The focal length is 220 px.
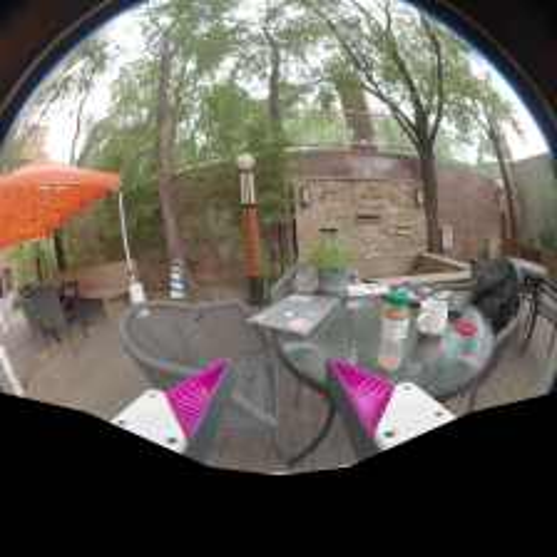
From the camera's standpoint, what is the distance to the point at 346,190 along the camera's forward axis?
350.0 cm

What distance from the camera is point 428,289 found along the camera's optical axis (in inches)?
31.50

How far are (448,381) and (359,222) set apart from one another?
369.3 centimetres

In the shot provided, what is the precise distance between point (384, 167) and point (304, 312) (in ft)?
12.78

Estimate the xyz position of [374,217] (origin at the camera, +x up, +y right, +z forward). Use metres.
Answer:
(1.077, 1.713, 3.546)

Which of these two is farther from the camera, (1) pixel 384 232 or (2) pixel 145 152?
(1) pixel 384 232

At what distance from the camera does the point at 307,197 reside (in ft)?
11.71

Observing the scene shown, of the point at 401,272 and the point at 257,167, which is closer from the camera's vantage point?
the point at 257,167

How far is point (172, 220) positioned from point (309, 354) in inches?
124.20

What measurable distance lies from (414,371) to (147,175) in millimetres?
3828

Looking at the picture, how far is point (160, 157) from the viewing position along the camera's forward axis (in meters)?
2.41

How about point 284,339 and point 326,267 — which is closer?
point 284,339

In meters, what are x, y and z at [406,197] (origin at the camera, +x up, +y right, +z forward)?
(1.501, 2.401, 3.376)

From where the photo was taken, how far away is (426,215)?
3375mm

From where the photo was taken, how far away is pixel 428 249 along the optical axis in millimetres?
3518

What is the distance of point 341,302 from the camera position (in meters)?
0.85

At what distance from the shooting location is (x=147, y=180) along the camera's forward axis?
2.75 m

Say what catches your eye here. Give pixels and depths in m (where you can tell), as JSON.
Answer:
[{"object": "grey wicker chair", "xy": [187, 344]}, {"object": "small white cup", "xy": [433, 314], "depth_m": 0.465}, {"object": "brick wall", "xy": [361, 200], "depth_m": 3.513}, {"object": "glass patio table", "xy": [336, 349]}, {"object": "green lid", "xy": [399, 299], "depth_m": 0.371}, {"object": "potted plant", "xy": [329, 259], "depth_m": 0.879}]
